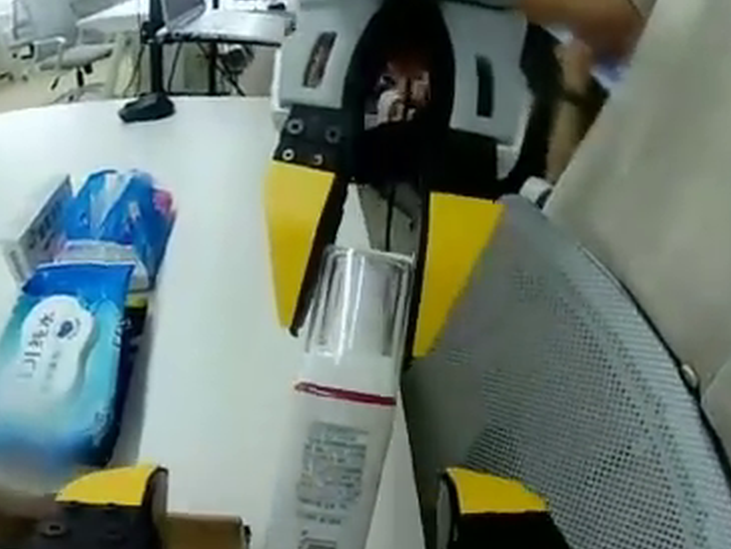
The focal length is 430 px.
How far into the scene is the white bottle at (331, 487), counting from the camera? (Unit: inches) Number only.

3.8

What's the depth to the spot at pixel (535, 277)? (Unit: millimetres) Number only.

284

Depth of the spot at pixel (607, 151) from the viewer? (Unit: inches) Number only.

10.0

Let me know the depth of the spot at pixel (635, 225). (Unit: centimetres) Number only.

23.0

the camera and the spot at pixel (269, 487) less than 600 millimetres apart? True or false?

true

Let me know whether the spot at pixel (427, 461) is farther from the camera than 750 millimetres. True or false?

false

